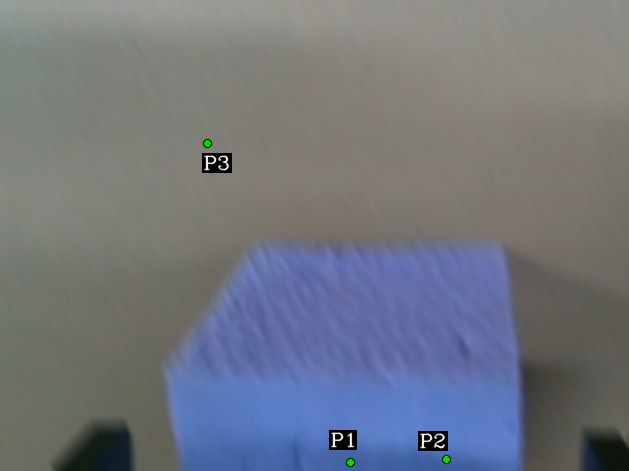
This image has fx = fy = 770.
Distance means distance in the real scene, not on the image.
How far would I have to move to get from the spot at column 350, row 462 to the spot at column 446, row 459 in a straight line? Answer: About 1.6 cm apart.
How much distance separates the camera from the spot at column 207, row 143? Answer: 17.6 cm.
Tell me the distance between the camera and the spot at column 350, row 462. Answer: 12.6 cm.
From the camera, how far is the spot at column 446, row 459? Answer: Around 12.3 cm.
